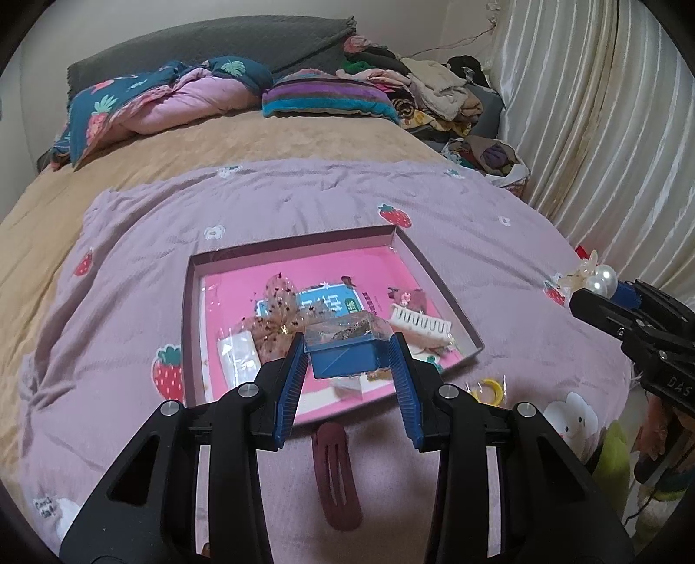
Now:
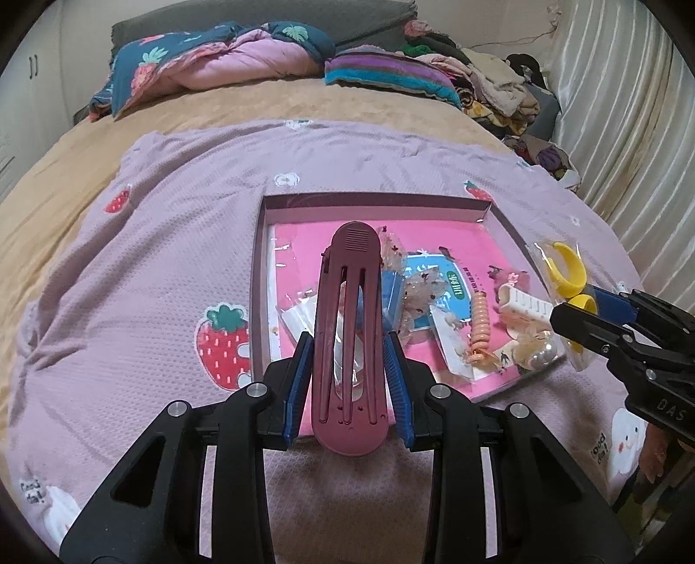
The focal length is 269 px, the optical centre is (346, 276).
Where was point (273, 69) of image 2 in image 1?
[214, 107]
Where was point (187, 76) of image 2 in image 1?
[137, 122]
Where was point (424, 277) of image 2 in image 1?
[311, 309]
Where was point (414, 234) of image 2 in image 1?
[320, 268]
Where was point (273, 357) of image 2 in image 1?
[205, 382]
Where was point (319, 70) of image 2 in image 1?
[258, 102]
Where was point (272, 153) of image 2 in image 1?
[204, 206]
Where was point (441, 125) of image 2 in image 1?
[370, 146]
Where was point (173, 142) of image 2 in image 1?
[124, 201]
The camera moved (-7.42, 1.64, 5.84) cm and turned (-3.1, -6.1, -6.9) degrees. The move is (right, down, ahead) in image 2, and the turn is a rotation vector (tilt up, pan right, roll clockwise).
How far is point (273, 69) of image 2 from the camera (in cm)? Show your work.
Same point in image 1: (214, 107)
Lens distortion: too large to triangulate
Estimated depth ≈ 82.0 cm
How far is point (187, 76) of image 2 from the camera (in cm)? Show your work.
Same point in image 1: (137, 122)
Lens distortion: too large to triangulate
Estimated depth ≈ 67.1 cm
